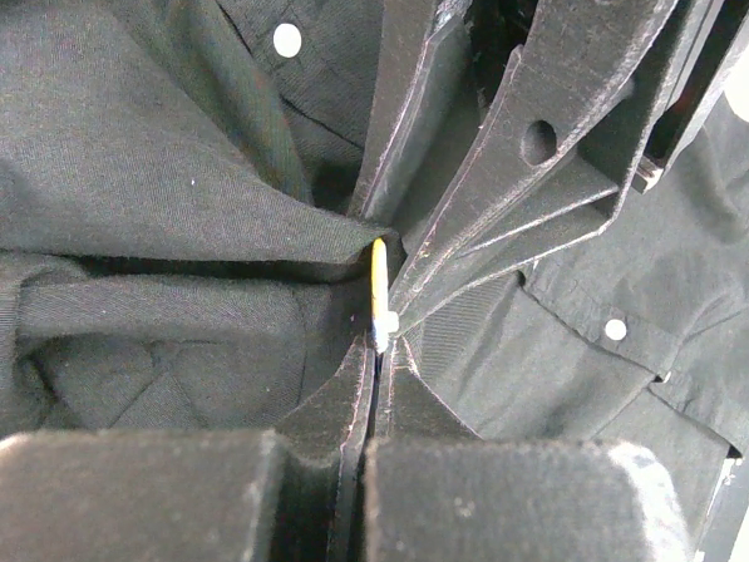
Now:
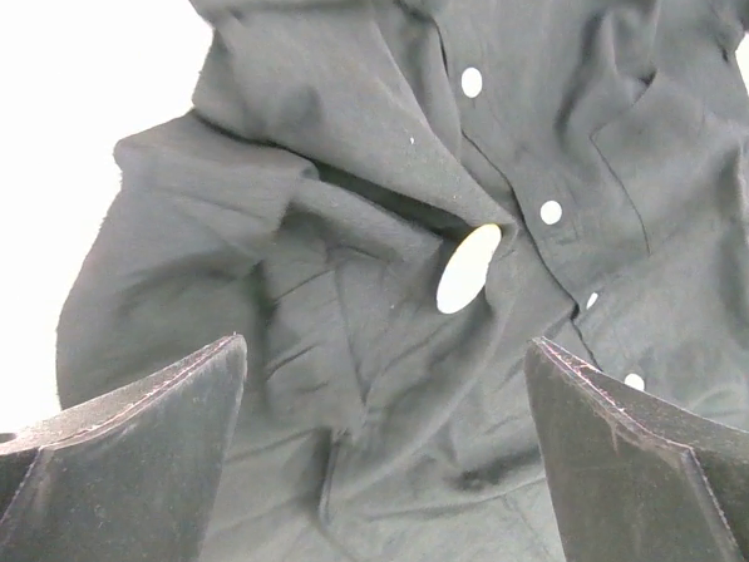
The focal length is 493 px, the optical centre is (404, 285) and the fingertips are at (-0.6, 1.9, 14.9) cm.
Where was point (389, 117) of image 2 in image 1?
[145, 160]
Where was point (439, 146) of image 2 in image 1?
[237, 172]
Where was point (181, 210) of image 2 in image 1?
out of view
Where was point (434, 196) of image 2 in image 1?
[259, 248]
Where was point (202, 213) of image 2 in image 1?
out of view
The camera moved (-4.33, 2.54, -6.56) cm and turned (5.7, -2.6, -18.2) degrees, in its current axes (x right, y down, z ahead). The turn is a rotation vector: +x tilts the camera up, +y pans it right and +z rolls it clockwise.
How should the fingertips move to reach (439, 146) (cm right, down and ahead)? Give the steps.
In image 1: (237, 172)
Lens distortion: small
Corrected for the turn = (237, 172) rotated by (-5.7, 2.6, 18.2) degrees = (299, 182)
Disparity in x = 299 - 439 = -140 px
Pixels from centre = 299 - 404 = -105 px
Depth = (focal length · move right - pixels from centre · move ahead) / disparity = (493 · (-4.33) - (-105) · (-6.56)) / (-140) = (-2134.69 - 688.8) / (-140) = -2823.49 / (-140) = 20.2 cm
Right of the camera = (x - centre x) · depth / focal length = (439 - 404) · 20.2 / 493 = 1.4 cm
Down from the camera = (y - centre y) · depth / focal length = (146 - 285) · 20.2 / 493 = -5.7 cm
Offset = (right, down, depth) - fingertips = (1.4, -5.7, 20.2) - (-0.6, 1.9, 14.9) = (2.0, -7.6, 5.3) cm
If I closed now, would that point be between the fingertips? no
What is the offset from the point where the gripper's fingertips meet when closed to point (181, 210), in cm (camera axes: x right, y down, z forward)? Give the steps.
In image 1: out of view, so can't triangulate
Depth ≈ 16.3 cm
Right of the camera = (x - centre x) · depth / focal length = (181 - 404) · 16.3 / 493 = -7.4 cm
Down from the camera = (y - centre y) · depth / focal length = (210 - 285) · 16.3 / 493 = -2.5 cm
Offset = (right, down, depth) - fingertips = (-7.4, -2.5, 16.3) - (-0.6, 1.9, 14.9) = (-6.8, -4.4, 1.4) cm
If I closed now, would that point be between the fingertips? no
